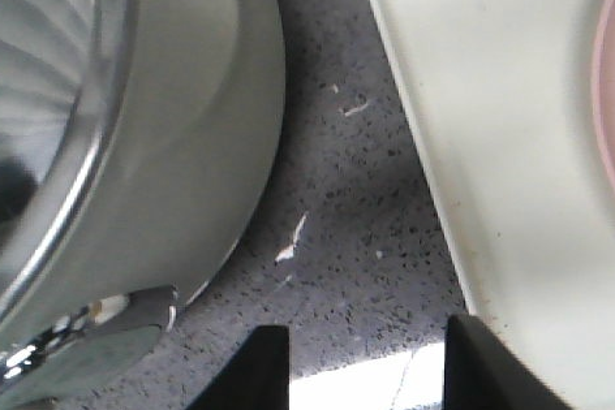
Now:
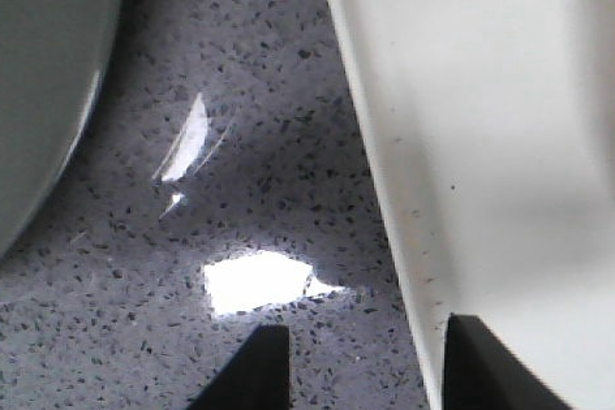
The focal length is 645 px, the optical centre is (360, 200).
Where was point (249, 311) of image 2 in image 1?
[358, 332]
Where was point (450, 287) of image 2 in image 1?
[503, 306]
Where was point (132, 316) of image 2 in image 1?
hidden
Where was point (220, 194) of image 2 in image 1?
[337, 249]
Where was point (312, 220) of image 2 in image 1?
[401, 264]
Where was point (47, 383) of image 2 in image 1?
hidden
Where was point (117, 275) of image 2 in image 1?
[267, 309]
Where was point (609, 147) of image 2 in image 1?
[605, 201]
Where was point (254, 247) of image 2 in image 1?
[361, 285]
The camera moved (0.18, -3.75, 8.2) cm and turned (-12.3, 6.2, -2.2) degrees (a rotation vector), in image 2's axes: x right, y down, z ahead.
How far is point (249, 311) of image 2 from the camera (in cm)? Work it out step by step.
Match in image 1: (358, 332)
Lens distortion: small
Corrected for the turn = (358, 332) rotated by (12.3, -6.2, 2.2) degrees = (286, 191)
Disparity in y = 191 - 311 = -120 px
Pixels from centre = 191 - 200 = -9 px
Depth = (focal length · move down - pixels from centre · move ahead) / disparity = (645 · (-3.75) - (-9) · 8.2) / (-120) = (-2418.75 - (-73.8)) / (-120) = -2344.95 / (-120) = 19.5 cm
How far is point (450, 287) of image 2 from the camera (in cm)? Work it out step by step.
Match in image 1: (503, 306)
Lens distortion: small
Corrected for the turn = (503, 306) rotated by (12.3, -6.2, 2.2) degrees = (428, 170)
Disparity in y = 170 - 287 = -117 px
Pixels from centre = 170 - 200 = -30 px
Depth = (focal length · move down - pixels from centre · move ahead) / disparity = (645 · (-3.75) - (-30) · 8.2) / (-117) = (-2418.75 - (-246)) / (-117) = -2172.75 / (-117) = 18.6 cm
